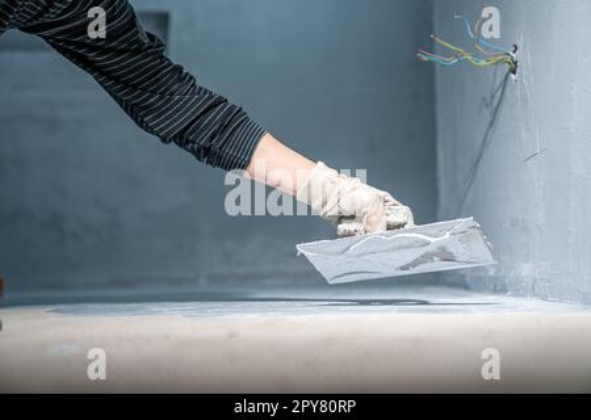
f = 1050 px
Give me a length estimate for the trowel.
0.8 feet
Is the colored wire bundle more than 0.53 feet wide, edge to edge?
No
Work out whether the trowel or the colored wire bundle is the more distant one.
The colored wire bundle
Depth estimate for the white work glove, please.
4.7 feet
